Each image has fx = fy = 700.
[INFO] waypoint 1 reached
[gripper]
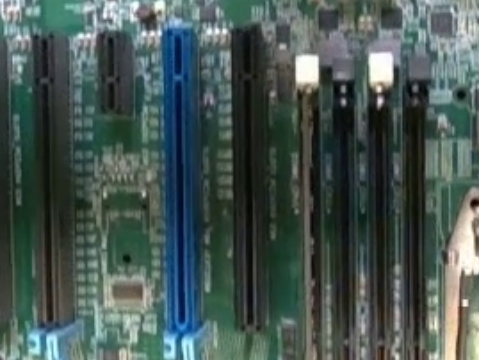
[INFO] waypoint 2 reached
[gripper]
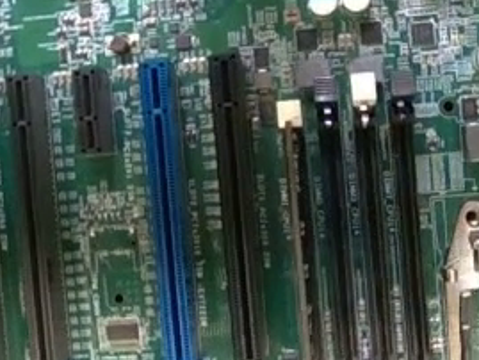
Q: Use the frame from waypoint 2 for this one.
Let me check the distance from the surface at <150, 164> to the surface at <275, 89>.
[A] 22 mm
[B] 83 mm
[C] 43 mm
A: C
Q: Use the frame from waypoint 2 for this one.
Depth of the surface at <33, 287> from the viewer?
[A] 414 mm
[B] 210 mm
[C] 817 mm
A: B
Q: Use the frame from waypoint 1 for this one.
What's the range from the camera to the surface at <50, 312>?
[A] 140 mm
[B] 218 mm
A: B
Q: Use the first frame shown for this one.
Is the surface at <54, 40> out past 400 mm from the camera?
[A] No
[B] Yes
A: A
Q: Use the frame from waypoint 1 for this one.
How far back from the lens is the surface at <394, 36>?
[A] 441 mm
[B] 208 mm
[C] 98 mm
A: B
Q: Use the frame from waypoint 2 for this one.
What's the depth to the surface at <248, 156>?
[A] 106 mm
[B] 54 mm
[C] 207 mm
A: C
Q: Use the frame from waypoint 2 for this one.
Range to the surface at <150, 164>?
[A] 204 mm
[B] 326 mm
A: A
